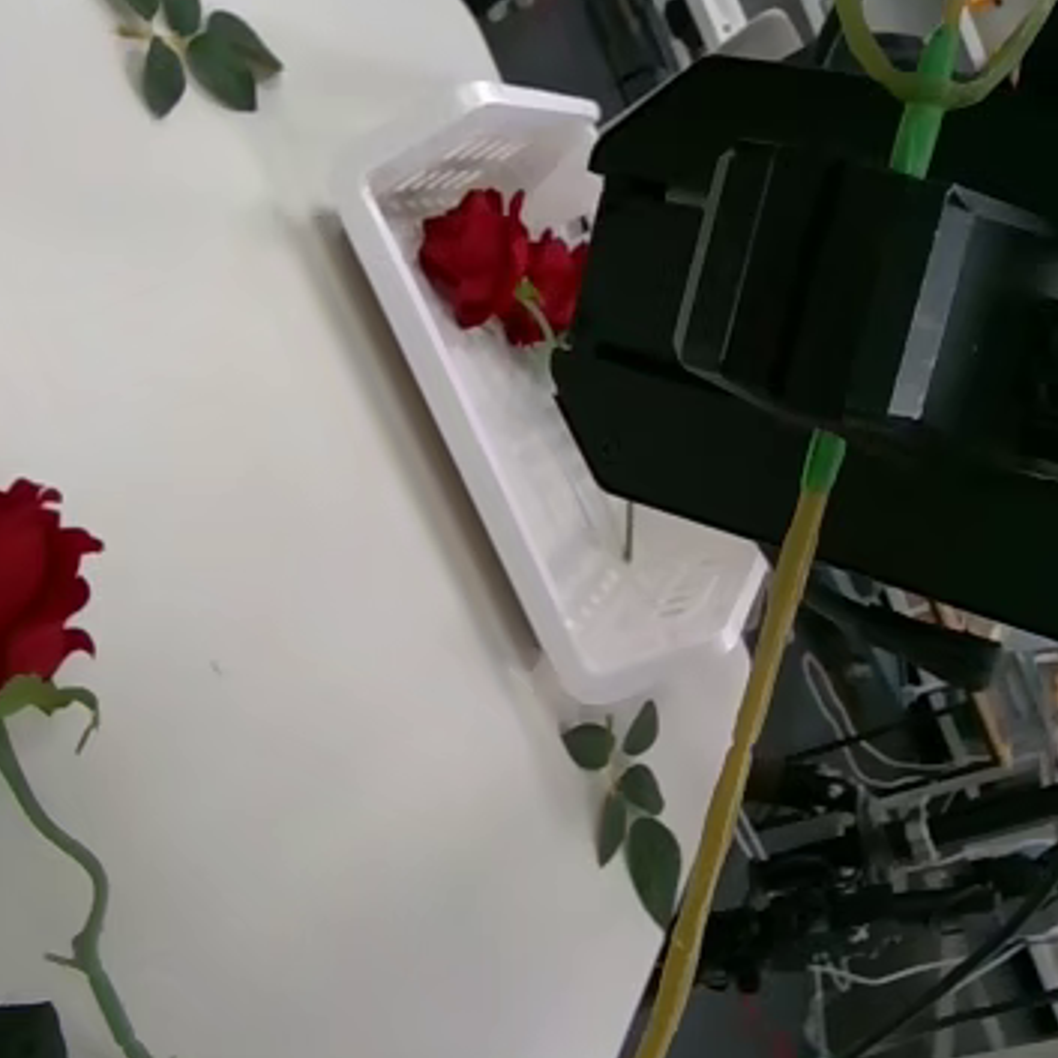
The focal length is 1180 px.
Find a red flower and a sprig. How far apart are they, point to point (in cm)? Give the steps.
Red flower: pixel (478, 259), depth: about 75.3 cm
Sprig: pixel (229, 58), depth: about 65.8 cm
Offset in the image plane: about 16.3 cm
Depth offset = 75.3 - 65.8 = 9.5 cm
Total distance = sqrt(offset in the image plane^2 + depth offset^2) = sqrt(16.3^2 + 9.5^2) = 18.9 cm
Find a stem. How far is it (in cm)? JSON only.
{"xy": [82, 951], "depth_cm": 36.1}
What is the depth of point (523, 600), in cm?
70.7
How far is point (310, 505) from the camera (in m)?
0.579
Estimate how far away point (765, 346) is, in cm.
12.3
